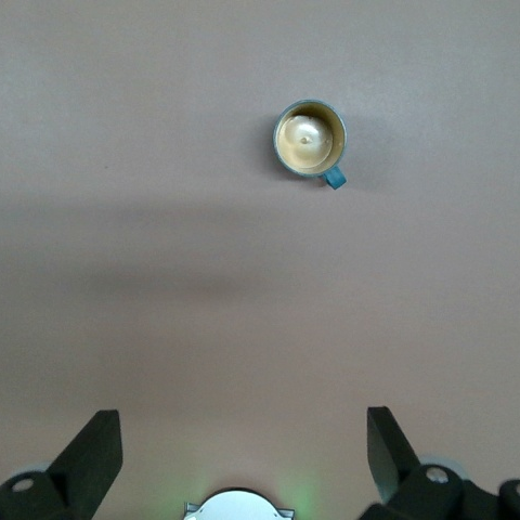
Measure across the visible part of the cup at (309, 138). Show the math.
Actual span ≈ 9.2 cm
Endpoints: (308, 177), (310, 100)
Apparent span = √((310 - 308)² + (177 - 100)²) = 77 px
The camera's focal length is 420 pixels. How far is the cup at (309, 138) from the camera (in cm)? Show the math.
Depth = focal length · actual span / apparent span = 420 · 9.2 / 77 = 50.2 cm
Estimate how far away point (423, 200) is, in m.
0.570
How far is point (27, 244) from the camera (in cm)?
60.0
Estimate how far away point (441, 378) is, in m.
0.637
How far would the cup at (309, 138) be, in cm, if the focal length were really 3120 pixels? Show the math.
Depth = focal length · actual span / apparent span = 3120 · 9.2 / 77 = 372.8 cm
